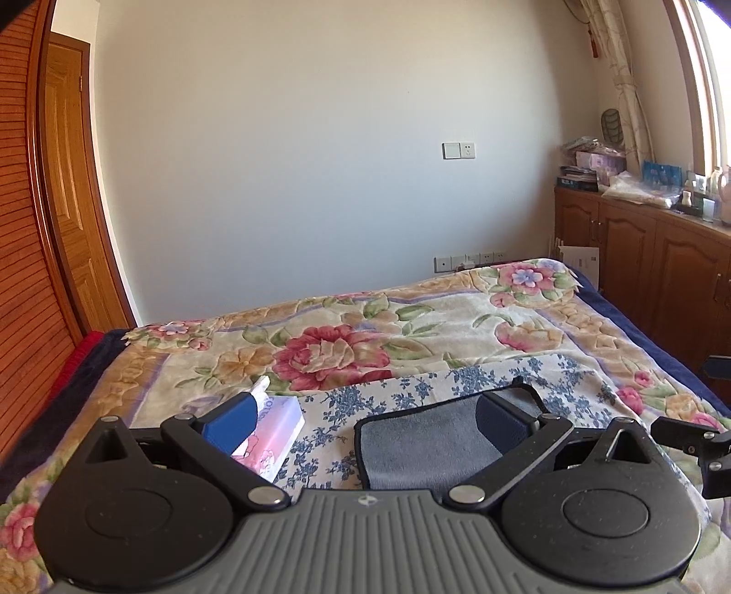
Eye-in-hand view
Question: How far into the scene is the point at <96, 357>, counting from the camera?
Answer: 0.67 meters

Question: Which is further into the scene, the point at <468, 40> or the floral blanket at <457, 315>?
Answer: The point at <468, 40>

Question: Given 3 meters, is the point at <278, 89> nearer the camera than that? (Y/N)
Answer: Y

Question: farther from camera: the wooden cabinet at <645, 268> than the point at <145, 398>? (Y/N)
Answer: Y

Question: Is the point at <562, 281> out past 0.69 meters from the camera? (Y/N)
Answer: Y

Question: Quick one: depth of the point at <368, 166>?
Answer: 1.50 meters

